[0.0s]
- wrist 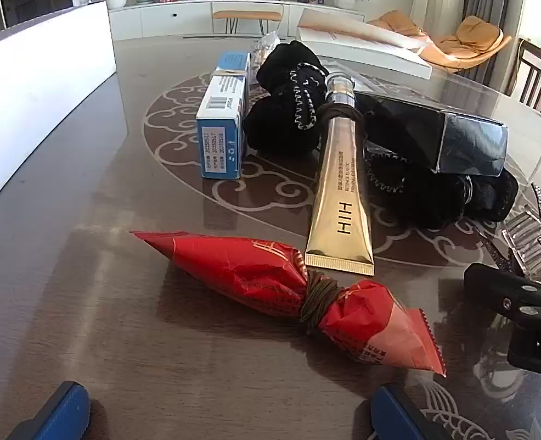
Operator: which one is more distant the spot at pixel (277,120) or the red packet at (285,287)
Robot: the spot at pixel (277,120)
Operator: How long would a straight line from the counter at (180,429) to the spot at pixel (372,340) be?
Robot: roughly 70 millimeters
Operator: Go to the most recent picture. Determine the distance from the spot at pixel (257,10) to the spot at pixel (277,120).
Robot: roughly 2739 millimeters
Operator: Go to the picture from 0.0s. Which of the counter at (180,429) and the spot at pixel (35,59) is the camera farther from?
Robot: the spot at pixel (35,59)
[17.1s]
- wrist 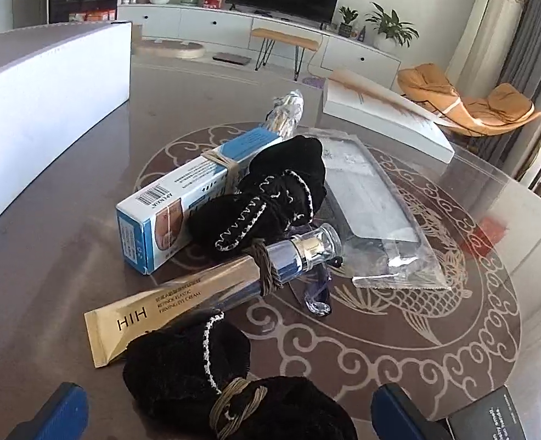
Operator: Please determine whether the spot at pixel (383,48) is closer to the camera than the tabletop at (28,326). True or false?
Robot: false
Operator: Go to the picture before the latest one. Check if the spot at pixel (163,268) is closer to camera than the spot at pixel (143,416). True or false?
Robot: false
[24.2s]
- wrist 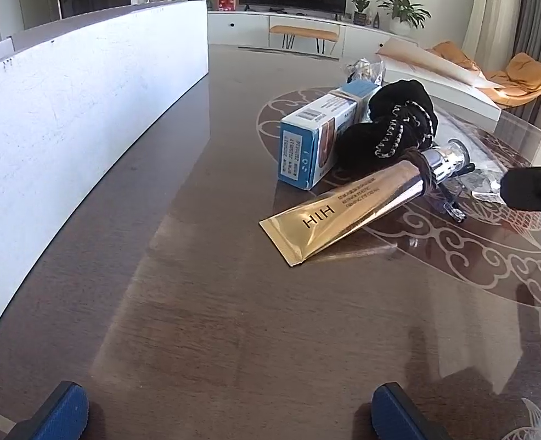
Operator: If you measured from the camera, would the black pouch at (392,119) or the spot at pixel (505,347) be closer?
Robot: the spot at pixel (505,347)
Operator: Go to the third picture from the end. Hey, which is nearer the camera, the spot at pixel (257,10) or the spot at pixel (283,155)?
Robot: the spot at pixel (283,155)
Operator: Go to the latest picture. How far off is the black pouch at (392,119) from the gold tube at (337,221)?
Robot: roughly 90 millimeters
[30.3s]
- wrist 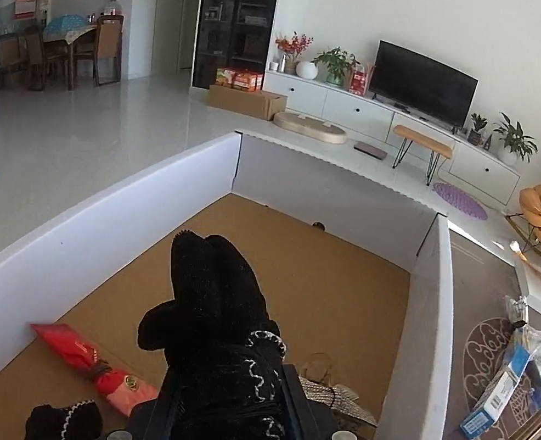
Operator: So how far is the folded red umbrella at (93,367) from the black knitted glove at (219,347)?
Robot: roughly 188 millimeters
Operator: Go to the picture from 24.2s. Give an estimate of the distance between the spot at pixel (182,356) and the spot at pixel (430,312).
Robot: roughly 114 millimeters
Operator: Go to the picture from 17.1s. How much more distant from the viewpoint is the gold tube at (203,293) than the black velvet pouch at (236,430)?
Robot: roughly 53 millimeters
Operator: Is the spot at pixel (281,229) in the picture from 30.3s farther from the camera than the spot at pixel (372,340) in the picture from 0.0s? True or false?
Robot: true
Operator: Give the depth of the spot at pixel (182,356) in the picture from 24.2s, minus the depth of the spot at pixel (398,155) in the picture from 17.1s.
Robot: -310 millimeters
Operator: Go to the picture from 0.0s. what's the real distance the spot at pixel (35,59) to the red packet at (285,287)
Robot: roughly 257 millimeters
